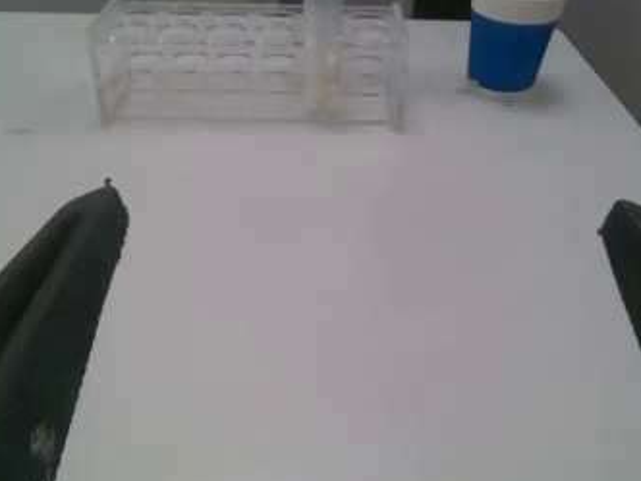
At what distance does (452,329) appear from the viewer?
13.16 inches

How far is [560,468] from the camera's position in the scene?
0.273 meters

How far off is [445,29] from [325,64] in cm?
23.9

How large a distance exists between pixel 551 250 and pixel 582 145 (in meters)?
0.141

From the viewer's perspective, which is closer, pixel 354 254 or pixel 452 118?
pixel 354 254

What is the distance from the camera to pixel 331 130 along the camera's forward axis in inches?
19.36

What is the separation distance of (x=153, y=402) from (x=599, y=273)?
0.262 metres

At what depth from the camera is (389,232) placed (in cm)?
39.6

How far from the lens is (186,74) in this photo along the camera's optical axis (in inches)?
20.00

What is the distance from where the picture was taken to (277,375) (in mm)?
307

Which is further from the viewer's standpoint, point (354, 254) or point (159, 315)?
point (354, 254)

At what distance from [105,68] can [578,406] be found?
40.5cm

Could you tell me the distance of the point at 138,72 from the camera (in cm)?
51.0

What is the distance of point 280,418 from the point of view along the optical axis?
28.9 cm

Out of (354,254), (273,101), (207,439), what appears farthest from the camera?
(273,101)

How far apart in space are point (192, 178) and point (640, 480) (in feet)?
1.042

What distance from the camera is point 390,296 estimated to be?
353mm

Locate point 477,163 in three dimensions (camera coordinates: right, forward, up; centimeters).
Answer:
(11.5, 46.2, 5.7)

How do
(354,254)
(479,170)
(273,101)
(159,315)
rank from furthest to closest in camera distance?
(273,101) > (479,170) > (354,254) > (159,315)

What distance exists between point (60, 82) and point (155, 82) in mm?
104

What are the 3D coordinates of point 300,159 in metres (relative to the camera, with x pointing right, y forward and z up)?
(-0.015, 0.458, 0.059)

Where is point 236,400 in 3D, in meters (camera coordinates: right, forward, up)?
(-0.040, 0.296, -0.076)
